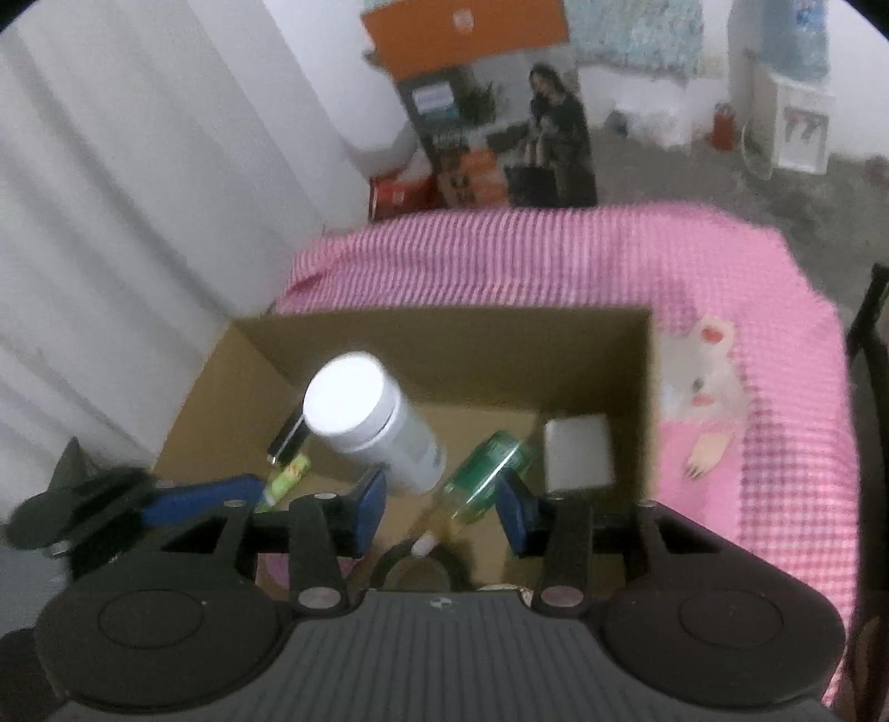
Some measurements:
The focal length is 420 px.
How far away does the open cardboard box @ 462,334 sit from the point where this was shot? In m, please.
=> Approximately 0.232 metres.
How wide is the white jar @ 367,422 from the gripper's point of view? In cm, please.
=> Around 4.7 centimetres across.
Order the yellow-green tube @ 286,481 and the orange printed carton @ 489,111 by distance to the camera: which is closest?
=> The yellow-green tube.
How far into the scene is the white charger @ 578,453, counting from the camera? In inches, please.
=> Its depth is about 9.5 inches.
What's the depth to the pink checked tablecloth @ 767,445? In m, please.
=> Maybe 0.211 metres.
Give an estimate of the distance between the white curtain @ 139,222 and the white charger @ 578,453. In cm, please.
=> ~117.2 centimetres
